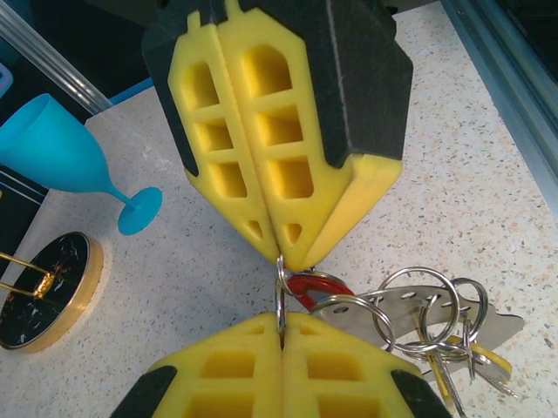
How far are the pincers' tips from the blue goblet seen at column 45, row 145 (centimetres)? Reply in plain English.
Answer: The blue goblet lies roughly 33.0cm from the fingertips.
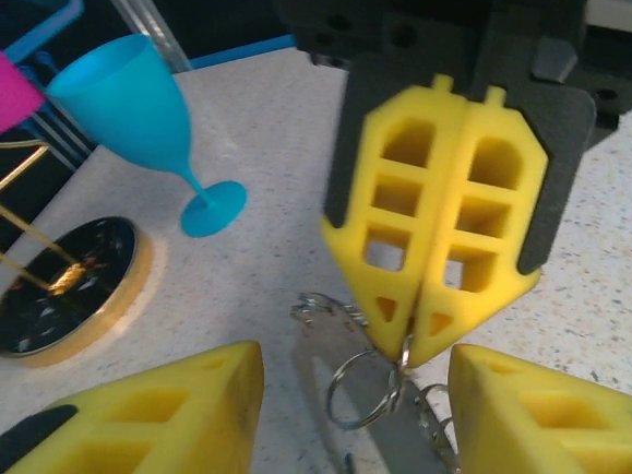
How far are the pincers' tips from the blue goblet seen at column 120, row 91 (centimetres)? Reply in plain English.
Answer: The blue goblet lies roughly 28.5cm from the fingertips.
